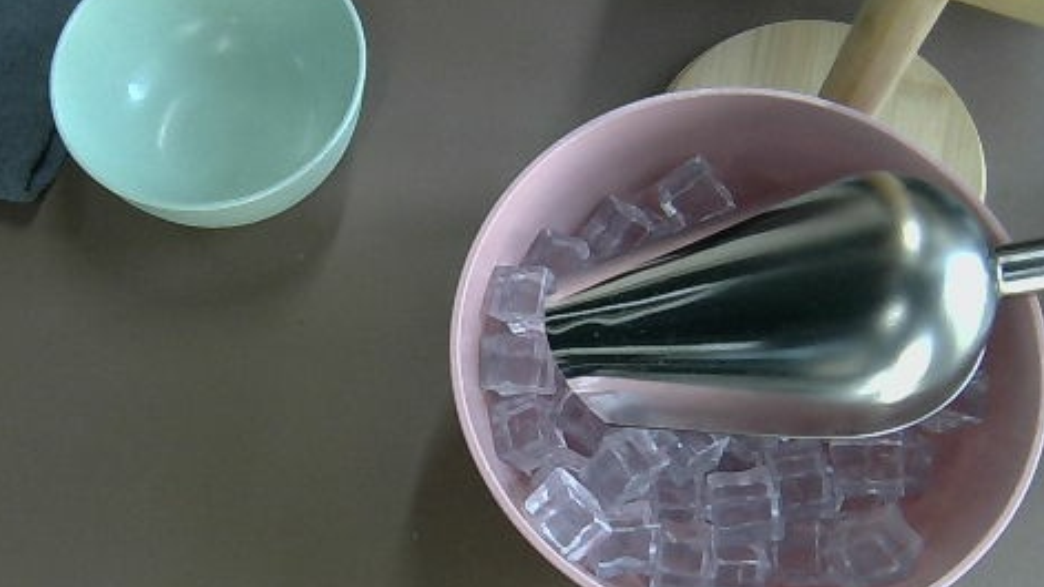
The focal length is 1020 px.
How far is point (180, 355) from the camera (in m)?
0.455
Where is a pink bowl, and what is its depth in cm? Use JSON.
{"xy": [779, 145], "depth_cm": 38.6}
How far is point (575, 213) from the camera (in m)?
0.402
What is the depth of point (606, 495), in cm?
36.5
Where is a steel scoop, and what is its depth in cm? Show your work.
Pixel: (832, 317)
Endpoints: (818, 191), (902, 425)
Size in the image = sqrt((902 - 818)^2 + (425 - 191)^2) = 249 px
Physical size: about 8.3 cm
Depth = focal length * physical size / size in the image = 1020 * 8.3 / 249 = 34.0 cm
